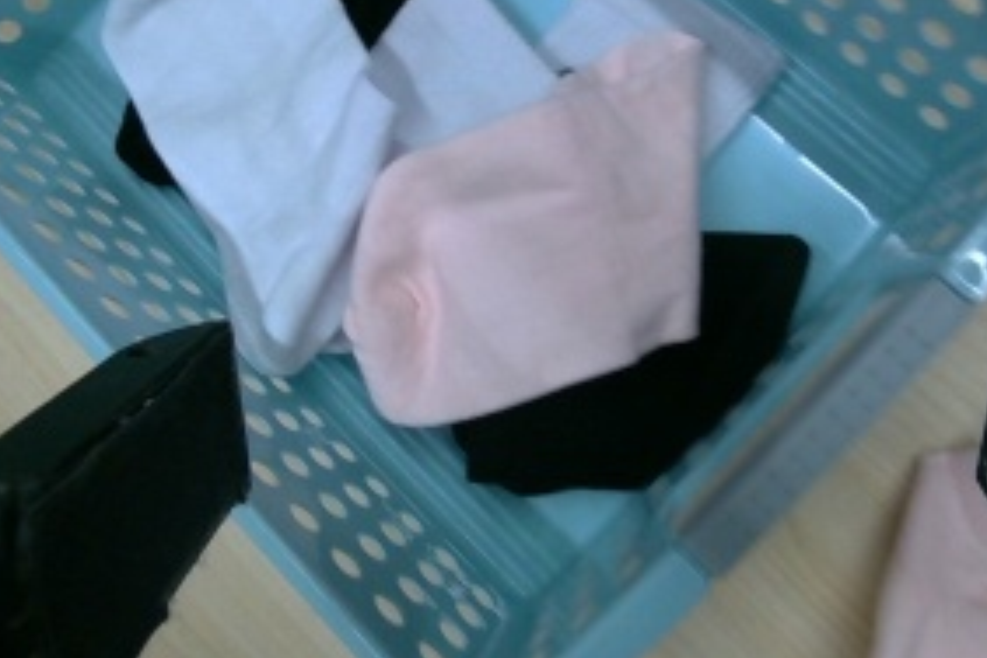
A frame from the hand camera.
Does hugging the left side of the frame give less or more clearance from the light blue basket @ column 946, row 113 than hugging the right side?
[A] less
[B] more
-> [B]
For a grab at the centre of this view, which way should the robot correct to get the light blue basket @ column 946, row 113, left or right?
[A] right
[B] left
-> [A]
